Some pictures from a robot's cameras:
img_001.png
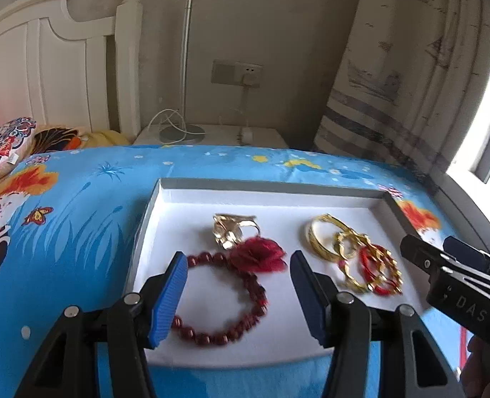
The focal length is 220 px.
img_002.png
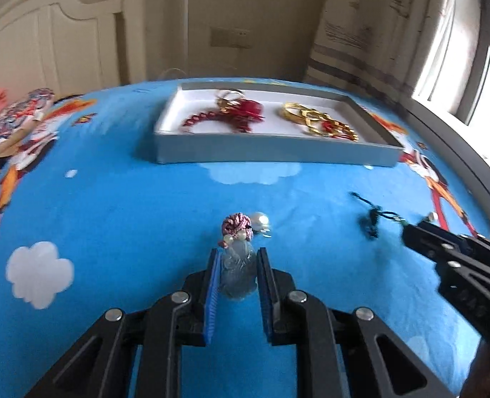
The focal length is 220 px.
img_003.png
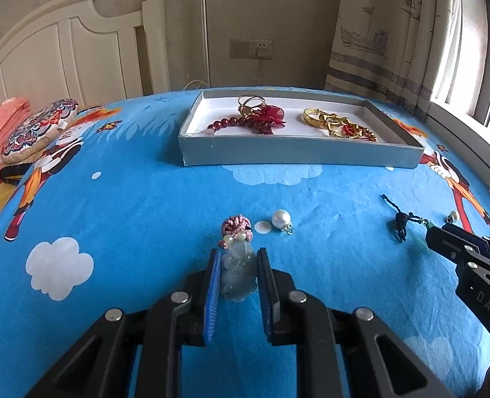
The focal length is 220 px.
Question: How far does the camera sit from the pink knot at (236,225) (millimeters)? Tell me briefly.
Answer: 132 millimeters, roughly.

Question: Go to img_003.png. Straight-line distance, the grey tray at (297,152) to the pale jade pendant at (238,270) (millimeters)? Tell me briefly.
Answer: Close to 137 millimeters.

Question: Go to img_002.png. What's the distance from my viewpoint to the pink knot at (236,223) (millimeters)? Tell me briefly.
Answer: Depth: 134 millimeters.

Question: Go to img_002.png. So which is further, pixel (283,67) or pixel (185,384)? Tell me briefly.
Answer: Pixel (283,67).

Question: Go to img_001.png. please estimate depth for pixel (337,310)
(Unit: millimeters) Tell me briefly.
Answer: Close to 70 millimeters.

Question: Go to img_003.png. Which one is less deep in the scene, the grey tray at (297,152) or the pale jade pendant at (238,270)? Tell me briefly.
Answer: The pale jade pendant is nearer the lens.

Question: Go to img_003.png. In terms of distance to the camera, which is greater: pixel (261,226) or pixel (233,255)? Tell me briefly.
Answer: Pixel (261,226) is further away.

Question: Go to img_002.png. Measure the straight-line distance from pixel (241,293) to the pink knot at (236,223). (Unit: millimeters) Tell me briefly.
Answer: That's roughly 42 millimeters.

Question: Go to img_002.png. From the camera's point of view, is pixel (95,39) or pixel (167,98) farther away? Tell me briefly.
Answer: It would be pixel (95,39).

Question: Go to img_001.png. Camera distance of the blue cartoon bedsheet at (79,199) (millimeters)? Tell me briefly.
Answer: Its depth is about 202 millimeters.

